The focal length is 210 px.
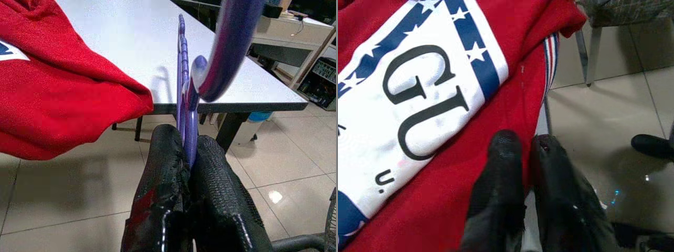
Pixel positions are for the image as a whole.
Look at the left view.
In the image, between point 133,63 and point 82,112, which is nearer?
point 82,112

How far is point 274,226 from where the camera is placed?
0.930 metres

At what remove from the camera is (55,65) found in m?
0.221

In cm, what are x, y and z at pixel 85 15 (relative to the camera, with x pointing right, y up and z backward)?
(-17.5, 23.6, -44.7)

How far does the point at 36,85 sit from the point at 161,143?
0.179 meters

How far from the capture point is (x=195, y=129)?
0.082 metres

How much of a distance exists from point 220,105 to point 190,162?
0.722 feet

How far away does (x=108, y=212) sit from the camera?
33.15 inches

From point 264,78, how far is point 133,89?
0.264 meters

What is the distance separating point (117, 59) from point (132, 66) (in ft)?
0.096

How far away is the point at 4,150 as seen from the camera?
182mm

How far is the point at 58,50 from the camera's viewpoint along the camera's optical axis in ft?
0.756

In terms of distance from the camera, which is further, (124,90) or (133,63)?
(133,63)

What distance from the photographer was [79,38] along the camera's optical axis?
30.0 centimetres

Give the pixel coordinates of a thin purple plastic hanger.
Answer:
(183, 94)

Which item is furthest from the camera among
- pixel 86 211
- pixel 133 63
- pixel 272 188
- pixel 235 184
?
pixel 272 188

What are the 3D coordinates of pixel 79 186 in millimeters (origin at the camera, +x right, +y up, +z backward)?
(-375, -258, -895)

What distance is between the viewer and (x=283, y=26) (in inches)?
41.08
